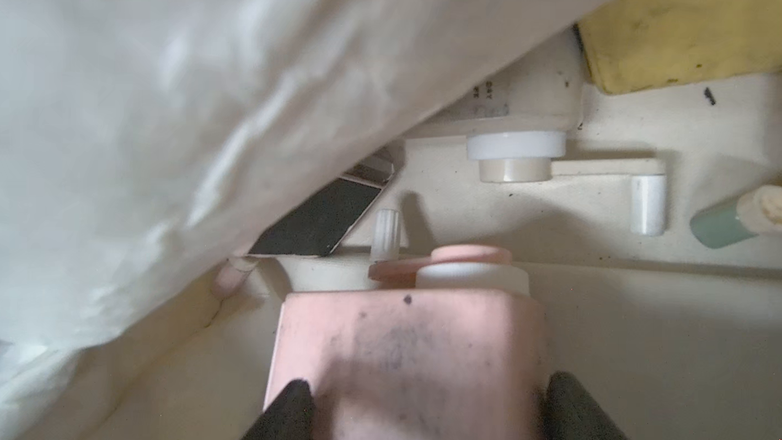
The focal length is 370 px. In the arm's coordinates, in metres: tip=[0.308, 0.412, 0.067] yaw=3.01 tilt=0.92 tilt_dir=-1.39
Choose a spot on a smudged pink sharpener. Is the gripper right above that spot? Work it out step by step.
Smudged pink sharpener: at (410, 346)
Spot straight below the gripper: (387, 389)
Gap right in the image ≈ 0.009 m
Gap up in the image ≈ 0.009 m
Image right, in the arm's axes = (cos(yaw), sin(yaw)) = (cos(3.01), sin(3.01)) = (-0.991, 0.131)
Image up, in the arm's axes = (-sin(yaw), cos(yaw)) = (-0.131, -0.991)
Move = gap right * image right + gap up * image up = 0.009 * (-0.991, 0.131) + 0.009 * (-0.131, -0.991) = (-0.010, -0.008) m
Goal = tip + move = (0.308, 0.412) + (-0.010, -0.008) = (0.298, 0.404) m
Length of the move = sqrt((-0.010)^2 + (-0.008)^2) = 0.013 m
Lined up (within 0.02 m)? 0.013 < 0.02, so yes
